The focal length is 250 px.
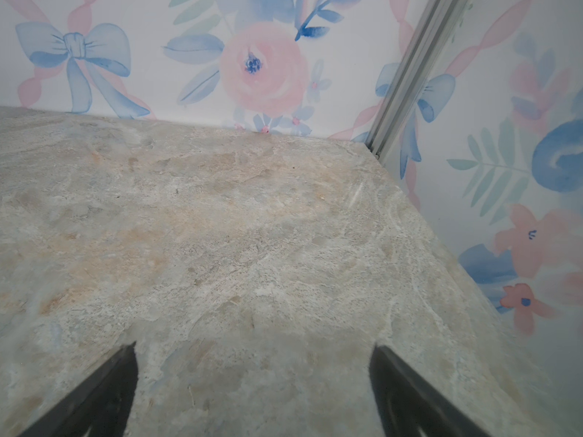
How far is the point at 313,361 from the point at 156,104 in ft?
1.358

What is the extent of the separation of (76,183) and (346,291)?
0.970 feet

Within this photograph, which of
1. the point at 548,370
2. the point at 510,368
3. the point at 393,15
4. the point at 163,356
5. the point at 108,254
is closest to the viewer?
the point at 163,356

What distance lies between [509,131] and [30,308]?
486 mm

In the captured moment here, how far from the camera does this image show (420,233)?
321mm

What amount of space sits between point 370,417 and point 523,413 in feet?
0.383

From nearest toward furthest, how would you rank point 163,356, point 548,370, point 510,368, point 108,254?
point 163,356 < point 108,254 < point 510,368 < point 548,370

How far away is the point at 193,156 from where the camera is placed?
321mm

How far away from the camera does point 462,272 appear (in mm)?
292

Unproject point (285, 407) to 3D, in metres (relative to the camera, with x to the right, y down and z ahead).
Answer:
(-0.005, 0.113, 0.158)

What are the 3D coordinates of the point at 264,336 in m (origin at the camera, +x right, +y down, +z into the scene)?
(-0.021, 0.083, 0.184)

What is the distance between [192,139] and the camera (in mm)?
348

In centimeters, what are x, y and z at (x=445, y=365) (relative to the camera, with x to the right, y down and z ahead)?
(11.6, 10.6, 21.0)

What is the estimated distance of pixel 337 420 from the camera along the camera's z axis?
0.162 meters

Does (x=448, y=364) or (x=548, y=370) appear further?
(x=548, y=370)

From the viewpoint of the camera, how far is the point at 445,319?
0.790ft

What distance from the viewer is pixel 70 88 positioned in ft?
1.097

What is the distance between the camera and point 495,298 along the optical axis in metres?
0.329

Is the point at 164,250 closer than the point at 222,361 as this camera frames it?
No

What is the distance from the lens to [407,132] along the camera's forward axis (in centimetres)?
46.3

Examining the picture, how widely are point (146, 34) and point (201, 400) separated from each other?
1.382ft

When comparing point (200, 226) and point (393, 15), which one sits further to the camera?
point (393, 15)

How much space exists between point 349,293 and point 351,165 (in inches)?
8.83
